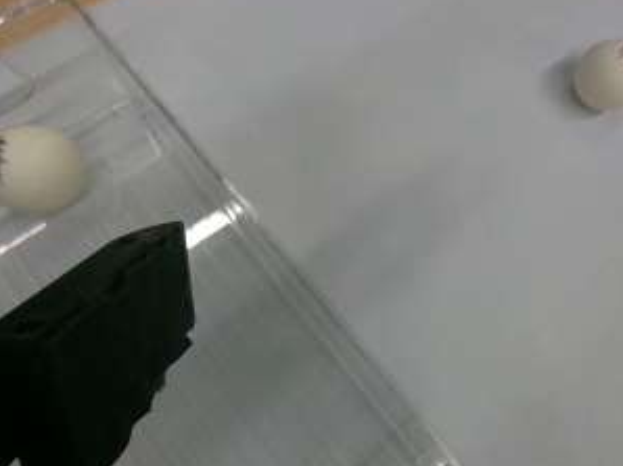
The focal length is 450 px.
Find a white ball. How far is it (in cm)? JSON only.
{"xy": [32, 159], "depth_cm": 19.5}
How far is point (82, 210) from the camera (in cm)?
22.4
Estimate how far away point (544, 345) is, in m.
0.235
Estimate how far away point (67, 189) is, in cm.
21.1
